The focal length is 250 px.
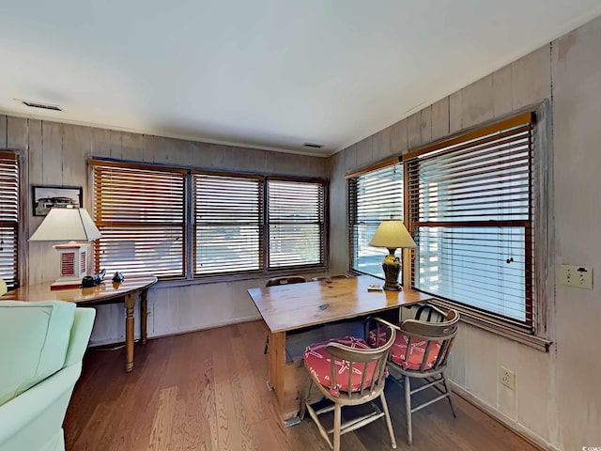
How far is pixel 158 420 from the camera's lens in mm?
1776

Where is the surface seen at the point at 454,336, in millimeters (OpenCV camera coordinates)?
(987, 716, 1612)

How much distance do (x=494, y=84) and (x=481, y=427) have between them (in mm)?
2401

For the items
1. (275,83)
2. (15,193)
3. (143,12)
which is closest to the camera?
(143,12)

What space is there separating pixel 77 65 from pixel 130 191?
57.8 inches

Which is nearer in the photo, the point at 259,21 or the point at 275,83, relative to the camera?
the point at 259,21

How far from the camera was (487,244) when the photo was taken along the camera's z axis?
192 centimetres

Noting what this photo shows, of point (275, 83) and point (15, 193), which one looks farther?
point (15, 193)

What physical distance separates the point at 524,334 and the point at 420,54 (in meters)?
1.96

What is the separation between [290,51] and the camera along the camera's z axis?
162 centimetres

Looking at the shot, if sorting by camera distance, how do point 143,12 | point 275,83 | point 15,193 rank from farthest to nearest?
point 15,193 → point 275,83 → point 143,12

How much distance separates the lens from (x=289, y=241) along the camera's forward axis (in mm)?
3830

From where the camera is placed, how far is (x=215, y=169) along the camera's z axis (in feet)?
10.9

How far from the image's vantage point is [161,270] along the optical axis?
3092mm

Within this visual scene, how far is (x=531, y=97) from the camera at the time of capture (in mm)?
1617

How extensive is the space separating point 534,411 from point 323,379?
138cm

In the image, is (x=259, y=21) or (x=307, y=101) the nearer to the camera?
(x=259, y=21)

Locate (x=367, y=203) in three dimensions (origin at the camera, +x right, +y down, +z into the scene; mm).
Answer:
(869, -286, 3244)

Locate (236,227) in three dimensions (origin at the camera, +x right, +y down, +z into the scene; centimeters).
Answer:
(-90, 3, 349)

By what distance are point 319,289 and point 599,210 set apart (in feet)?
6.10

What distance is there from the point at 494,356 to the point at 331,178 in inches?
114

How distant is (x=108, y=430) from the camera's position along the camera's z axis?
1.68m

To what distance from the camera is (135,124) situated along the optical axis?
2.78 meters
